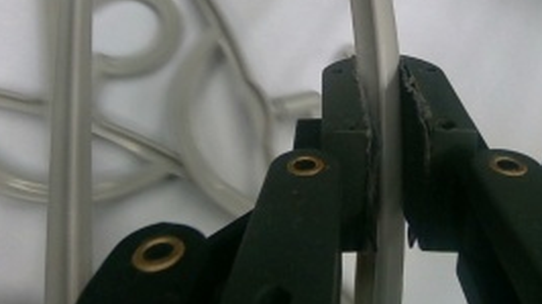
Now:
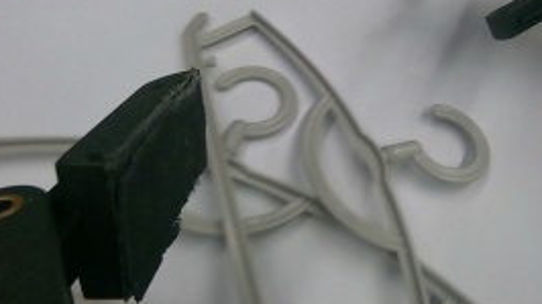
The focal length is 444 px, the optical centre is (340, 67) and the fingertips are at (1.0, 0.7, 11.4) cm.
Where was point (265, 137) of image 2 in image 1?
[134, 76]
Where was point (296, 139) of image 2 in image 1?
[172, 82]
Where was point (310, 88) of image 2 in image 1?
[198, 16]
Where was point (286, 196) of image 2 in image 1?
[148, 156]
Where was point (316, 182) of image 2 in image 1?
[184, 142]
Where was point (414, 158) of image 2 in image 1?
[311, 114]
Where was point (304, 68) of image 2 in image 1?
out of view
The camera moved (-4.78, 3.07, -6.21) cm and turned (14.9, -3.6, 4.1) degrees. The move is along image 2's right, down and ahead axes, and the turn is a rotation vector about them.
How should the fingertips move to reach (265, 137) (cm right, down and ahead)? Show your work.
In image 1: (134, 76)
Lens distortion: small
Corrected for the turn = (134, 76) rotated by (-14.9, 3.6, -4.1) degrees = (164, 207)
Disparity in x = 164 − 265 = -101 px
Pixels from centre = 164 − 340 = -176 px
Depth = (focal length × move right − pixels from centre × move ahead) / disparity = (444 × (-4.78) − (-176) × (-6.21)) / (-101) = (-2122.32 − 1092.96) / (-101) = -3215.28 / (-101) = 31.8 cm
Right of the camera = (x − centre x) × depth / focal length = (265 − 340) × 31.8 / 444 = -5.4 cm
Down from the camera = (y − centre y) × depth / focal length = (137 − 67) × 31.8 / 444 = 5.0 cm
Offset = (right, down, depth) − fingertips = (-5.4, 5.0, 31.8) − (1.0, 0.7, 11.4) = (-6.4, 4.3, 20.4) cm
Between the fingers? no
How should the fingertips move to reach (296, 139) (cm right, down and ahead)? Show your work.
In image 1: (172, 82)
Lens distortion: small
Corrected for the turn = (172, 82) rotated by (-14.9, 3.6, -4.1) degrees = (202, 211)
Disparity in x = 202 − 296 = -94 px
Pixels from centre = 202 − 340 = -138 px
Depth = (focal length × move right − pixels from centre × move ahead) / disparity = (444 × (-4.78) − (-138) × (-6.21)) / (-94) = (-2122.32 − 856.98) / (-94) = -2979.3 / (-94) = 31.7 cm
Right of the camera = (x − centre x) × depth / focal length = (296 − 340) × 31.7 / 444 = -3.1 cm
Down from the camera = (y − centre y) × depth / focal length = (139 − 67) × 31.7 / 444 = 5.1 cm
Offset = (right, down, depth) − fingertips = (-3.1, 5.1, 31.7) − (1.0, 0.7, 11.4) = (-4.1, 4.4, 20.3) cm
Between the fingers? no
